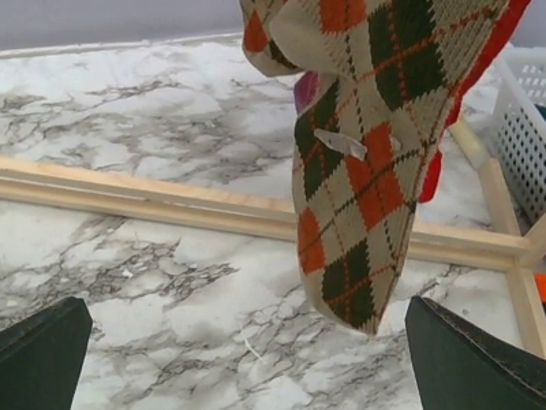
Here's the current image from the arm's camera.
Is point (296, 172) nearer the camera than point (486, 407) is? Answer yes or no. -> No
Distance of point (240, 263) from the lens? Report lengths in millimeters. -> 464
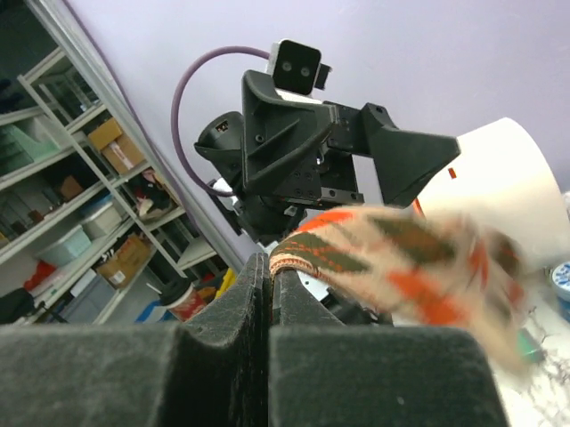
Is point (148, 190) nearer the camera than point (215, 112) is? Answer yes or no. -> No
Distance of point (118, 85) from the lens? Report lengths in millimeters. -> 710
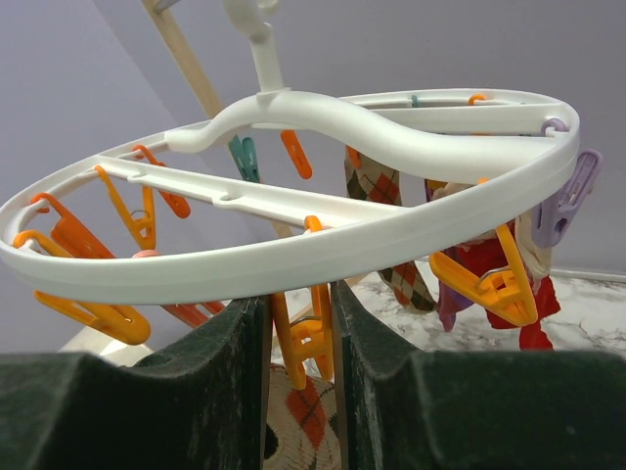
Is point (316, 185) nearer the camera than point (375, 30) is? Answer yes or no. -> No
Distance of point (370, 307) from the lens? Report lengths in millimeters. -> 717
